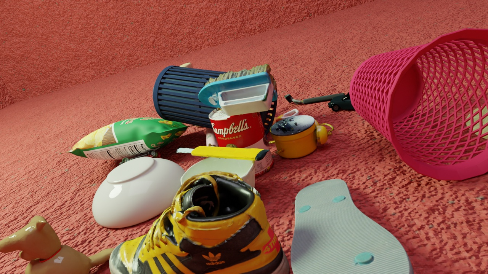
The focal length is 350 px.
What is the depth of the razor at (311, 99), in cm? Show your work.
Opposite edges: (284, 96), (344, 95)
Physical size parallel to the image plane ≈ 14.6 cm
Apparent size = √((344 - 284)² + (96 - 95)²) = 60 px
Distance = focal length × physical size / apparent size = 350 × 14.6 / 60 = 85.2 cm
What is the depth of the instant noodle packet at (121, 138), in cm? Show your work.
Opposite edges: (68, 152), (186, 125)
Physical size parallel to the image plane ≈ 28.1 cm
Apparent size = √((186 - 68)² + (152 - 125)²) = 121 px
Distance = focal length × physical size / apparent size = 350 × 28.1 / 121 = 81.3 cm
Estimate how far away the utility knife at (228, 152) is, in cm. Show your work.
Opposite edges: (176, 151), (266, 154)
Physical size parallel to the image plane ≈ 14.4 cm
Apparent size = √((266 - 176)² + (154 - 151)²) = 90 px
Distance = focal length × physical size / apparent size = 350 × 14.4 / 90 = 56.0 cm
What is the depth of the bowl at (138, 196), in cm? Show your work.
Opposite edges: (92, 210), (184, 170)
Physical size parallel to the image plane ≈ 18.1 cm
Apparent size = √((184 - 92)² + (210 - 170)²) = 100 px
Distance = focal length × physical size / apparent size = 350 × 18.1 / 100 = 63.4 cm
